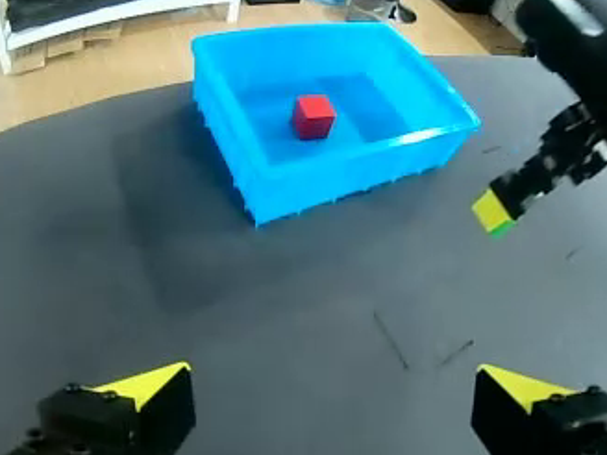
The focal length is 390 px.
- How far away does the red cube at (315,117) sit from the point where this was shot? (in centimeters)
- approximately 33.5 centimetres
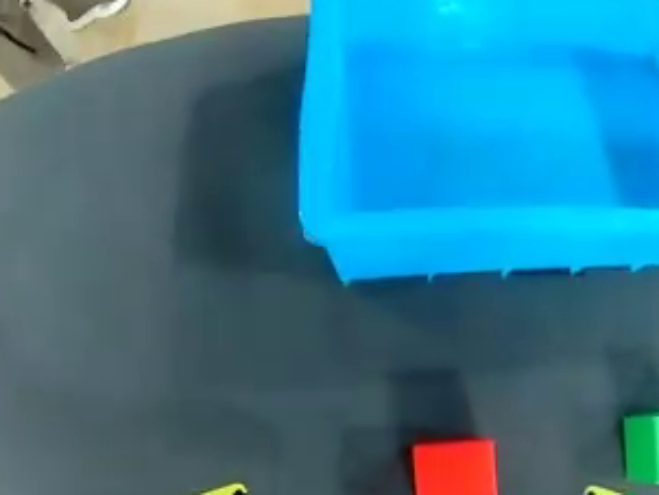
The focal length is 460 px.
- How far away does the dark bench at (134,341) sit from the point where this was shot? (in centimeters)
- approximately 21.4 centimetres
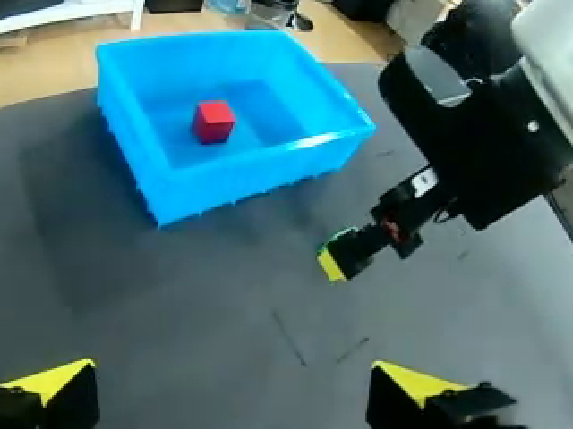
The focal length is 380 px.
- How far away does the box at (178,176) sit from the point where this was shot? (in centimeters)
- approximately 23.7 centimetres
